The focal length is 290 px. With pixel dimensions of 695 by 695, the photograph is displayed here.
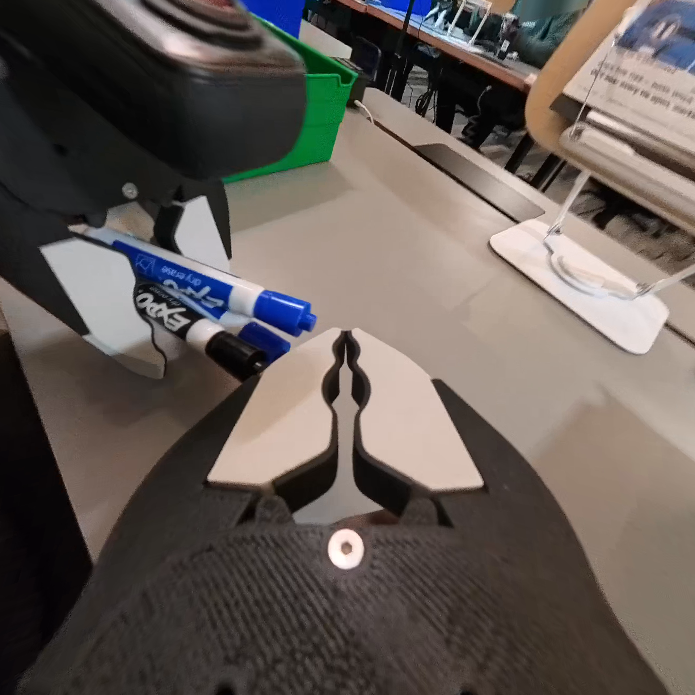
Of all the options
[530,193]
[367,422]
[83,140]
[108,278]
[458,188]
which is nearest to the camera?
[367,422]

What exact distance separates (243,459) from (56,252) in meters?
0.115

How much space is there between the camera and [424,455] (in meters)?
0.072

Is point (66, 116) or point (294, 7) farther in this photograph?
point (294, 7)

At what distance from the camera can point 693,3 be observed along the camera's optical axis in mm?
231

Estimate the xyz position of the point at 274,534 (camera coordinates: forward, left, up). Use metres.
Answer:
(0.052, 0.013, -0.033)

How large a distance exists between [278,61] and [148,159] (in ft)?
0.285

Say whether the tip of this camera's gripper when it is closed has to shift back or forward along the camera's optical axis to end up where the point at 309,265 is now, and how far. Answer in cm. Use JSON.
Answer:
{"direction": "forward", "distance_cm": 14.9}

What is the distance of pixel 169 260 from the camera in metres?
0.140

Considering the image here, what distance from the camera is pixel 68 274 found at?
0.386 feet

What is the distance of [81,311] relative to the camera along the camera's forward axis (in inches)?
4.96

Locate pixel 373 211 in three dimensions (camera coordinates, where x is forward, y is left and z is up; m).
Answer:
(0.384, -0.035, 0.179)

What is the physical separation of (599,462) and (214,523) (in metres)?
0.299

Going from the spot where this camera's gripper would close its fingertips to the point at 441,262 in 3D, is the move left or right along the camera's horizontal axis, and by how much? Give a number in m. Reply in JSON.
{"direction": "right", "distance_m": 0.114}

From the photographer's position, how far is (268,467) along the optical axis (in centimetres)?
6.8

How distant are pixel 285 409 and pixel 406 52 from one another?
2282 millimetres

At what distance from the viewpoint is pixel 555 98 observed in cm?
28.6

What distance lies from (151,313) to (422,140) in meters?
0.636

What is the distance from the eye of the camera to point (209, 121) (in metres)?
0.060

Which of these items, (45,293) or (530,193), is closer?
(45,293)

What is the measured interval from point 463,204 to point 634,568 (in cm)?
45.6

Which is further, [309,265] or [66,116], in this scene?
[309,265]

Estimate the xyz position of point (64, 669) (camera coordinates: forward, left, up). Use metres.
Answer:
(0.041, 0.039, -0.045)

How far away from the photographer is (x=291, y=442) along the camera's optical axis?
0.243ft

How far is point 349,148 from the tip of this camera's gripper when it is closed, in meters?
0.462

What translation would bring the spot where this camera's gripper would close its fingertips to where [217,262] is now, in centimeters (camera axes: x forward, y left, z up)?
(3.0, 7.8, 4.4)

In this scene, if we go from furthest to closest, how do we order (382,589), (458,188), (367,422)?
(458,188) > (367,422) > (382,589)
